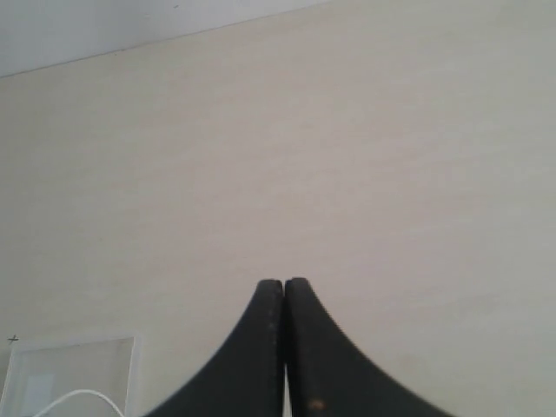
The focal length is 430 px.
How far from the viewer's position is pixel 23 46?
23.71 inches

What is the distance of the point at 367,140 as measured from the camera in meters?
0.452

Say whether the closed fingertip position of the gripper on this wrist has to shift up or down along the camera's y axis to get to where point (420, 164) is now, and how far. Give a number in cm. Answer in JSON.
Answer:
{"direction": "up", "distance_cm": 6.0}

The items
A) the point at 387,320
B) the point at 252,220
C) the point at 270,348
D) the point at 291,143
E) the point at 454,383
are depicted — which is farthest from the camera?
the point at 291,143

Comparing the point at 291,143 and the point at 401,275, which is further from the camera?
the point at 291,143

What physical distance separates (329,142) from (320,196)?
71 mm

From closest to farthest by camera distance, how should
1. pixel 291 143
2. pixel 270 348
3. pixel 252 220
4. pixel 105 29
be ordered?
pixel 270 348 → pixel 252 220 → pixel 291 143 → pixel 105 29

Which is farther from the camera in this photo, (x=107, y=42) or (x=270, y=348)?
(x=107, y=42)

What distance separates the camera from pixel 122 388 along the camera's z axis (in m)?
0.354

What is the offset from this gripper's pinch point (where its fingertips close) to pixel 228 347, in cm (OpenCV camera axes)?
(-1.1, -0.4, -3.7)

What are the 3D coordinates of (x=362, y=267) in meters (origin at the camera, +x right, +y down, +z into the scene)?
(0.075, 0.066, 0.375)

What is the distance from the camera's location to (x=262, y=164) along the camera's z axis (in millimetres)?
460

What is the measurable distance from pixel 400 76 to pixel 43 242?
0.432 meters

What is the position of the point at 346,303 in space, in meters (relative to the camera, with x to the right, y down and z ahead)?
(0.058, 0.094, 0.360)

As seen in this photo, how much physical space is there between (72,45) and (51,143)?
0.164 meters

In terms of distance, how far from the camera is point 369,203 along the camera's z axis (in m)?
0.409

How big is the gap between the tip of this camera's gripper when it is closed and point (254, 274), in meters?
0.274

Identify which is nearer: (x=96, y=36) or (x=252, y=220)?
(x=252, y=220)

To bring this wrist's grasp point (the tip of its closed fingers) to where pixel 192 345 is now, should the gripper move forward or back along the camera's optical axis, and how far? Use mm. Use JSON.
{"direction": "forward", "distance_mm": 244}

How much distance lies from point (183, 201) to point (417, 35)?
1.139 feet

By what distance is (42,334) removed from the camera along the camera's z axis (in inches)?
15.52

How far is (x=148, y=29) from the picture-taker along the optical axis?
23.94 inches

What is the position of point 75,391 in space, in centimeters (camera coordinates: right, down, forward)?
(-16.8, 16.7, 36.0)

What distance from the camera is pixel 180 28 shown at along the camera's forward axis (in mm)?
612

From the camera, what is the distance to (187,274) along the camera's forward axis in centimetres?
40.2

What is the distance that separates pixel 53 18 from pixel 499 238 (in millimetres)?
593

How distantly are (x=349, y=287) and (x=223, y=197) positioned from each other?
15.9 cm
